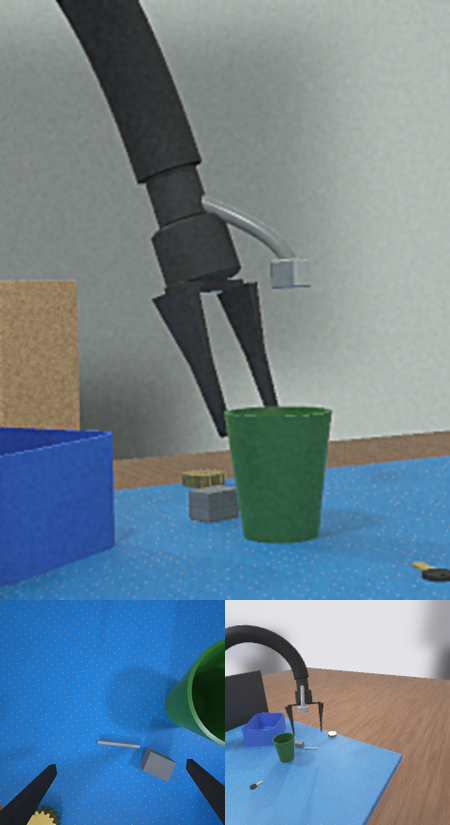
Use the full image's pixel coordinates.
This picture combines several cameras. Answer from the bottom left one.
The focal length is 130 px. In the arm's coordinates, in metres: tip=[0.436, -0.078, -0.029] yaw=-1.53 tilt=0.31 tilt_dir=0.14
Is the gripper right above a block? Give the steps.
Block: at (158, 764)
Where the gripper would land: (123, 747)
Error right in the picture ≈ 0.039 m
Error up in the picture ≈ -0.016 m
Picture right, in the arm's axes = (cos(yaw), sin(yaw)) = (cos(-1.53), sin(-1.53)) = (0.041, -0.999)
Picture up, in the arm's axes = (-sin(yaw), cos(yaw)) = (0.999, 0.041)
Move = error right × picture right + error up × picture up = 0.039 × (0.041, -0.999) + (-0.016) × (0.999, 0.041) = (-0.014, -0.040) m
Goal = tip + move = (0.436, -0.078) + (-0.014, -0.040) = (0.422, -0.118) m
Length of the move = √((-0.014)² + (-0.040)²) = 0.042 m
Lined up (within 0.02 m)? 0.042 ≥ 0.02, so no
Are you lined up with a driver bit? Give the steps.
Driver bit: at (118, 744)
Where the gripper would land: (123, 747)
Error right in the picture ≈ -0.007 m
Error up in the picture ≈ 0.006 m
Picture right, in the arm's axes = (cos(yaw), sin(yaw)) = (cos(-1.53), sin(-1.53)) = (0.041, -0.999)
Picture up, in the arm's axes = (-sin(yaw), cos(yaw)) = (0.999, 0.041)
Move = error right × picture right + error up × picture up = -0.007 × (0.041, -0.999) + 0.006 × (0.999, 0.041) = (0.006, 0.007) m
Goal = tip + move = (0.436, -0.078) + (0.006, 0.007) = (0.442, -0.071) m
Length of the move = √(0.006² + 0.007²) = 0.009 m
Lined up (within 0.02 m)? 0.009 < 0.02, so yes
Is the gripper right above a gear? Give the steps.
Gear: at (44, 816)
Where the gripper would land: (123, 747)
Error right in the picture ≈ -0.099 m
Error up in the picture ≈ -0.077 m
Picture right, in the arm's axes = (cos(yaw), sin(yaw)) = (cos(-1.53), sin(-1.53)) = (0.041, -0.999)
Picture up, in the arm's axes = (-sin(yaw), cos(yaw)) = (0.999, 0.041)
Move = error right × picture right + error up × picture up = -0.099 × (0.041, -0.999) + (-0.077) × (0.999, 0.041) = (-0.081, 0.096) m
Goal = tip + move = (0.436, -0.078) + (-0.081, 0.096) = (0.355, 0.018) m
Length of the move = √((-0.081)² + 0.096²) = 0.126 m
Lined up (within 0.02 m)? 0.126 ≥ 0.02, so no
